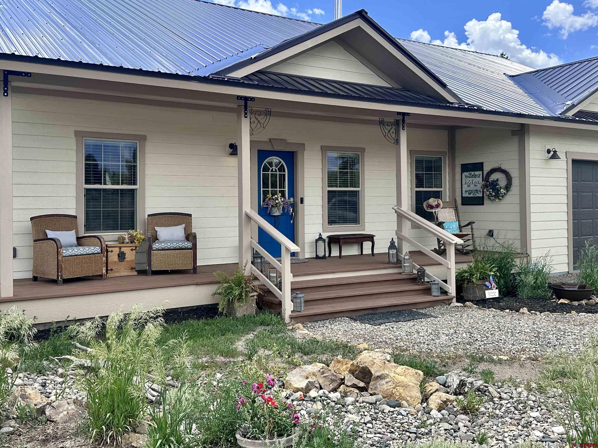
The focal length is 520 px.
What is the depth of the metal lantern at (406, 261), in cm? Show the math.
Opposite edges: (407, 251), (407, 274)
Actual span ≈ 34.0 cm
Span in the image = 274 − 251 = 23 px
Distance = focal length × actual span / span in the image = 520 × 34.0 / 23 = 768.7 cm
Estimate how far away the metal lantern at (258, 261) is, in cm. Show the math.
Opposite edges: (252, 249), (264, 273)
Actual span ≈ 36.3 cm
Span in the image = √((264 − 252)² + (273 − 249)²) = 27 px
Distance = focal length × actual span / span in the image = 520 × 36.3 / 27 = 699.1 cm
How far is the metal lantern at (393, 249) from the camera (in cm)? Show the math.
Opposite edges: (392, 238), (393, 264)
Actual span ≈ 40.0 cm
Span in the image = √((393 − 392)² + (264 − 238)²) = 26 px
Distance = focal length × actual span / span in the image = 520 × 40.0 / 26 = 800.0 cm
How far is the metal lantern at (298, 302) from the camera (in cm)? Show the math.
Opposite edges: (297, 292), (297, 311)
Actual span ≈ 23.1 cm
Span in the image = 311 − 292 = 19 px
Distance = focal length × actual span / span in the image = 520 × 23.1 / 19 = 632.2 cm
